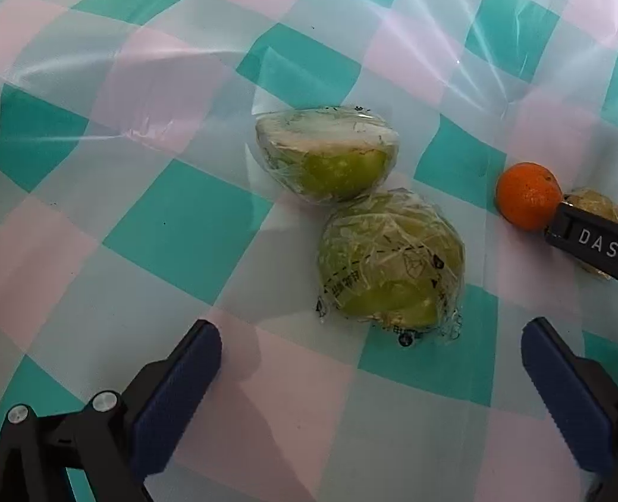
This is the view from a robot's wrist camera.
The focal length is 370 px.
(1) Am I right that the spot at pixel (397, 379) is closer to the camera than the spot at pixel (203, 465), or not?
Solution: No.
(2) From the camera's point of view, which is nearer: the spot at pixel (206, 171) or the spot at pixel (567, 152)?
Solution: The spot at pixel (206, 171).
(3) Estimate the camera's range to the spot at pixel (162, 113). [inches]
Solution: Approximately 6.5 inches.
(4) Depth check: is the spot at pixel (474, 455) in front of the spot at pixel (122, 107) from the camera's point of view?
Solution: Yes.
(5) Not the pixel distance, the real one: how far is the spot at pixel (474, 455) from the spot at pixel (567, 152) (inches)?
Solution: Approximately 8.2 inches.
